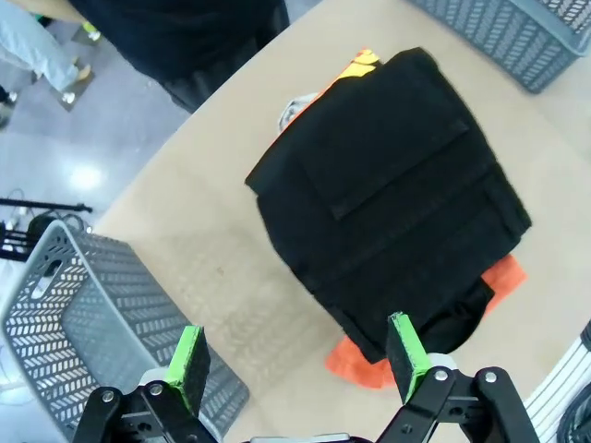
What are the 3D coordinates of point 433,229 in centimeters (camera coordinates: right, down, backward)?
(10.7, 0.5, -24.2)

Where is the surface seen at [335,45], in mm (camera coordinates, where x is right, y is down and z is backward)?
(57, -245, -416)

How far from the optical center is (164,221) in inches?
16.70

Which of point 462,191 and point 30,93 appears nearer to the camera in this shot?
point 462,191

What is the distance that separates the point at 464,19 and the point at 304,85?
245mm

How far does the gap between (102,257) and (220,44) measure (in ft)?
1.32

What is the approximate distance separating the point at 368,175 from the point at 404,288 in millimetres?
92

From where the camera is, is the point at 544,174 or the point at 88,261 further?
the point at 544,174

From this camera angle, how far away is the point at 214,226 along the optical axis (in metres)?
0.41

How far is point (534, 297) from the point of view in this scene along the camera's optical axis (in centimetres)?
33.2

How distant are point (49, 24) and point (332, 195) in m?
3.08

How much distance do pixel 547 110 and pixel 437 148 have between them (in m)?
0.29

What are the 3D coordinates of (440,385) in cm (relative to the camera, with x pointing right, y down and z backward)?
(4.5, 5.0, -8.8)

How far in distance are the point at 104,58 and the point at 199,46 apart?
1670 mm

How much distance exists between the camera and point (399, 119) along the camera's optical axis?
24.1 centimetres

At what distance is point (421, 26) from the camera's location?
0.40 m

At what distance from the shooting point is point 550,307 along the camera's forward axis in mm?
326

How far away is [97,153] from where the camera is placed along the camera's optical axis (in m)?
1.52

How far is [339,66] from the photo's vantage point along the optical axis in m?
0.41

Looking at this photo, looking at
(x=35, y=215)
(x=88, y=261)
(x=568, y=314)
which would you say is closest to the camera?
(x=88, y=261)

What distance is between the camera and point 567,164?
34.1cm

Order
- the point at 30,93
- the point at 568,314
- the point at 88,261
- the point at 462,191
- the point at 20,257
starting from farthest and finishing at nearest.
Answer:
the point at 30,93, the point at 20,257, the point at 568,314, the point at 88,261, the point at 462,191

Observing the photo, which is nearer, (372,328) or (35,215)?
(372,328)
